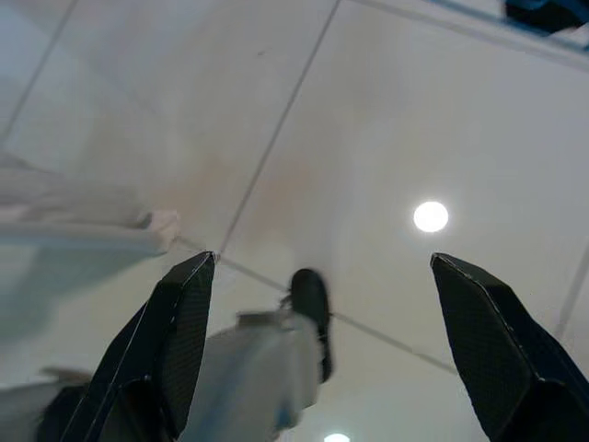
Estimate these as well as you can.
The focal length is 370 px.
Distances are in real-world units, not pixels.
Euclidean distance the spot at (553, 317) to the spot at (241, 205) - 52.0 cm
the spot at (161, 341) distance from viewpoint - 7.3 cm
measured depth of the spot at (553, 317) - 55.9 cm
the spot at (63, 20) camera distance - 79.9 cm
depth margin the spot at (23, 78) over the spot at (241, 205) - 14.9 cm
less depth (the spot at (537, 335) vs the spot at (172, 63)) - The spot at (537, 335)
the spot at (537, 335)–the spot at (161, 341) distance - 7.5 cm
